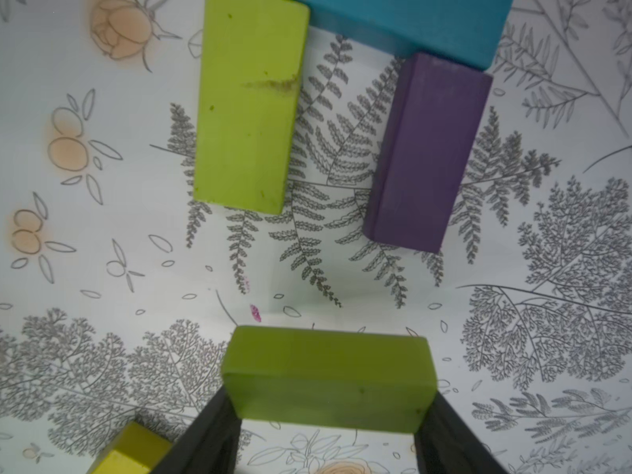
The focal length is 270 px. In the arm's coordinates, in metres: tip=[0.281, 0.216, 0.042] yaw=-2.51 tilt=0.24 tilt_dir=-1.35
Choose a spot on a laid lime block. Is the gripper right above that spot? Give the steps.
Laid lime block: at (250, 107)
Where the gripper would land: (324, 390)
Offset right in the image ≈ -0.022 m
Offset up in the image ≈ 0.090 m
Image right, in the arm's axes = (cos(yaw), sin(yaw)) = (cos(-2.51), sin(-2.51)) = (-0.807, -0.590)
Image up, in the arm's axes = (-sin(yaw), cos(yaw)) = (0.590, -0.807)
Move = offset right · image right + offset up · image up = -0.022 · (-0.807, -0.590) + 0.090 · (0.590, -0.807) = (0.071, -0.060) m
Goal = tip + move = (0.281, 0.216) + (0.071, -0.060) = (0.352, 0.156) m
Length of the move = √(0.071² + (-0.060)²) = 0.093 m
Lined up (within 0.02 m)? 0.093 ≥ 0.02, so no
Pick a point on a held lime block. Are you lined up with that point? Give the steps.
Held lime block: at (330, 369)
Where the gripper would land: (324, 390)
Offset right in the image ≈ 0.000 m
Offset up in the image ≈ 0.021 m
Image right, in the arm's axes = (cos(yaw), sin(yaw)) = (cos(-2.51), sin(-2.51)) = (-0.807, -0.590)
Image up, in the arm's axes = (-sin(yaw), cos(yaw)) = (0.590, -0.807)
Move = offset right · image right + offset up · image up = 0.000 · (-0.807, -0.590) + 0.021 · (0.590, -0.807) = (0.012, -0.017) m
Goal = tip + move = (0.281, 0.216) + (0.012, -0.017) = (0.293, 0.199) m
Length of the move = √(0.012² + (-0.017)²) = 0.021 m
Lined up (within 0.02 m)? 0.021 ≥ 0.02, so no
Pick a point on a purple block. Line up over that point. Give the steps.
Purple block: at (424, 152)
Where the gripper would land: (324, 390)
Offset right in the image ≈ 0.035 m
Offset up in the image ≈ 0.077 m
Image right, in the arm's axes = (cos(yaw), sin(yaw)) = (cos(-2.51), sin(-2.51)) = (-0.807, -0.590)
Image up, in the arm's axes = (-sin(yaw), cos(yaw)) = (0.590, -0.807)
Move = offset right · image right + offset up · image up = 0.035 · (-0.807, -0.590) + 0.077 · (0.590, -0.807) = (0.017, -0.083) m
Goal = tip + move = (0.281, 0.216) + (0.017, -0.083) = (0.298, 0.133) m
Length of the move = √(0.017² + (-0.083)²) = 0.085 m
Lined up already (within 0.02 m)? 0.085 ≥ 0.02, so no
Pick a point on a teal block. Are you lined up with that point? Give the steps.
Teal block: at (411, 24)
Where the gripper would land: (324, 390)
Offset right in the image ≈ 0.028 m
Offset up in the image ≈ 0.112 m
Image right, in the arm's axes = (cos(yaw), sin(yaw)) = (cos(-2.51), sin(-2.51)) = (-0.807, -0.590)
Image up, in the arm's axes = (-sin(yaw), cos(yaw)) = (0.590, -0.807)
Move = offset right · image right + offset up · image up = 0.028 · (-0.807, -0.590) + 0.112 · (0.590, -0.807) = (0.043, -0.107) m
Goal = tip + move = (0.281, 0.216) + (0.043, -0.107) = (0.324, 0.109) m
Length of the move = √(0.043² + (-0.107)²) = 0.115 m
Lined up (within 0.02 m)? 0.115 ≥ 0.02, so no
